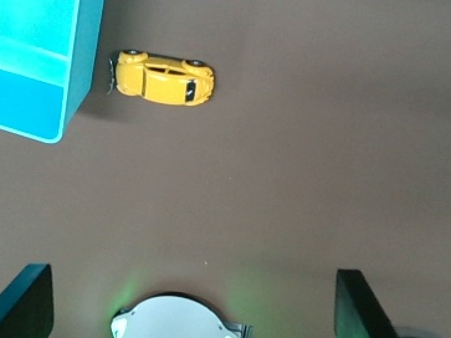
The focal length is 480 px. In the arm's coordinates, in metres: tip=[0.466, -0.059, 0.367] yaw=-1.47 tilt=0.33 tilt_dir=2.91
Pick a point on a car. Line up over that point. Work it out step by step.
Car: pixel (165, 76)
Going straight down, the gripper lands at: (252, 36)
Gap right in the image ~ -0.087 m
Gap up in the image ~ -0.035 m
Image right, in the arm's axes = (cos(yaw), sin(yaw)) = (cos(-1.47), sin(-1.47)) = (0.101, -0.995)
Image up, in the arm's axes = (-sin(yaw), cos(yaw)) = (0.995, 0.101)
Move = gap right * image right + gap up * image up = -0.087 * (0.101, -0.995) + (-0.035) * (0.995, 0.101) = (-0.044, 0.083) m
Target = tip + move = (0.466, -0.059) + (-0.044, 0.083) = (0.422, 0.024) m
Length of the move = sqrt((-0.044)**2 + 0.083**2) = 0.094 m
Lined up before the move (within 0.02 m)? 0.094 >= 0.02, so no
